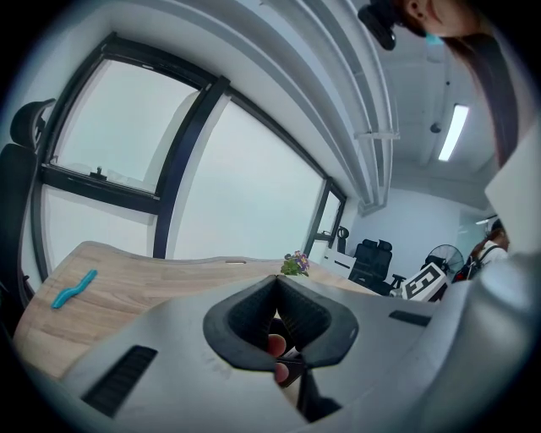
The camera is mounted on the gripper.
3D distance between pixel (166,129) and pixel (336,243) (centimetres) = 273.7
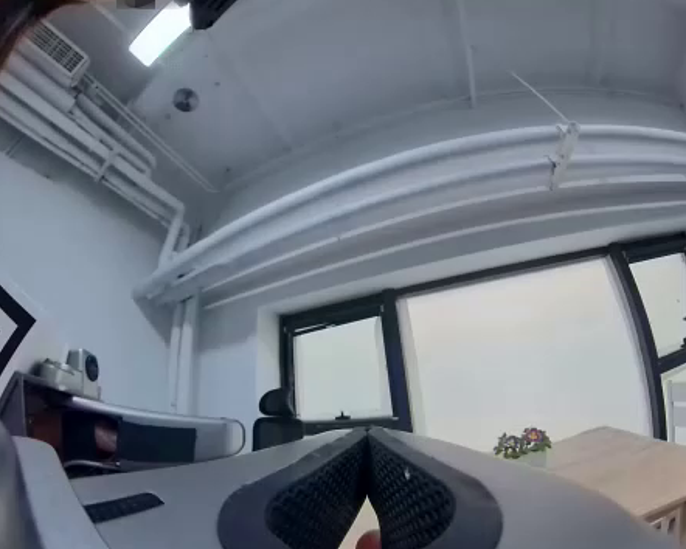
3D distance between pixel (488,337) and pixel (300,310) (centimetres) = 138.7
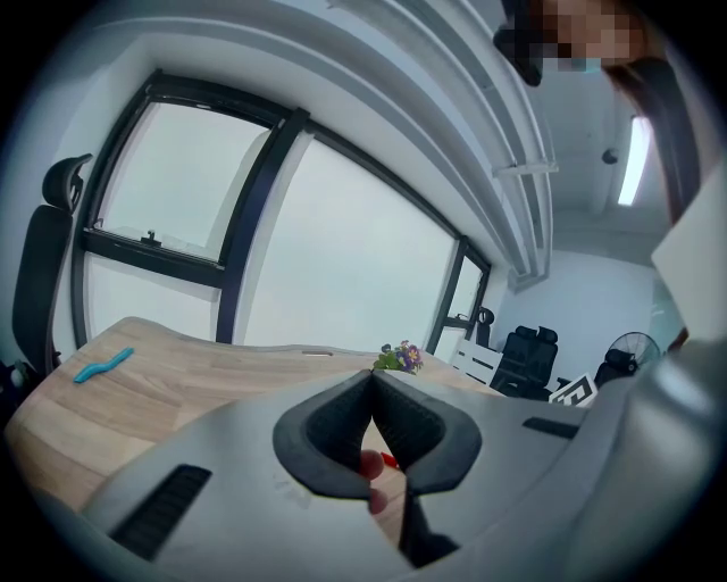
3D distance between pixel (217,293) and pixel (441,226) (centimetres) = 164.4
